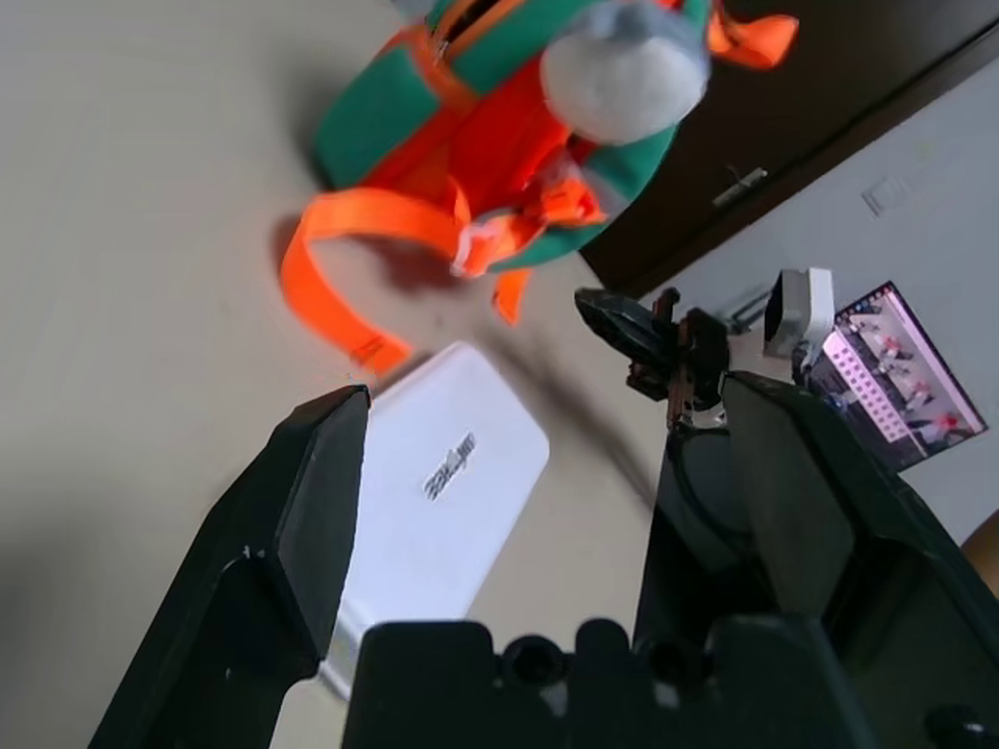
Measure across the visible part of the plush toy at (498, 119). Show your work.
Physical size ≈ 17.3 cm
Edges: (408, 28), (603, 225)
Apparent size = √((603 − 408)² + (225 − 28)²) = 277 px
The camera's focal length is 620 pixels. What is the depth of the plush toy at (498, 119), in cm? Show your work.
Depth = focal length × physical size ÷ apparent size = 620 × 17.3 ÷ 277 = 38.7 cm
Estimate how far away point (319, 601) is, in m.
0.09
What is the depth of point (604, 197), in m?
0.42
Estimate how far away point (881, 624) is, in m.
0.08
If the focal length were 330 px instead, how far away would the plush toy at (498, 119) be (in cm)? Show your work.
Depth = focal length × physical size ÷ apparent size = 330 × 17.3 ÷ 277 = 20.6 cm
